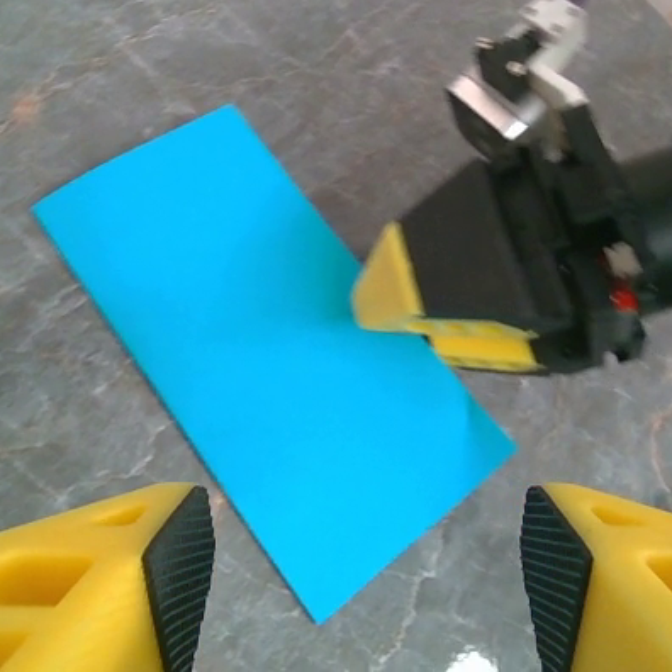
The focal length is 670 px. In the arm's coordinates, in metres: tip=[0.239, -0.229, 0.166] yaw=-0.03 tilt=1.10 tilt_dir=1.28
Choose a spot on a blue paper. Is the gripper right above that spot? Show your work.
Blue paper: at (335, 430)
Going straight down, the gripper lands at: (154, 618)
Error right in the image ≈ 0.059 m
Error up in the image ≈ 0.069 m
Image right, in the arm's axes = (cos(yaw), sin(yaw)) = (cos(-0.03), sin(-0.03)) = (1.000, -0.030)
Image up, in the arm's axes = (-sin(yaw), cos(yaw)) = (0.030, 1.000)
Move = error right · image right + error up · image up = 0.059 · (1.000, -0.030) + 0.069 · (0.030, 1.000) = (0.061, 0.067) m
New position = tip + move = (0.239, -0.229) + (0.061, 0.067) = (0.300, -0.162) m
Length of the move = √(0.061² + 0.067²) = 0.091 m
Lined up (within 0.02 m)? 0.091 ≥ 0.02, so no
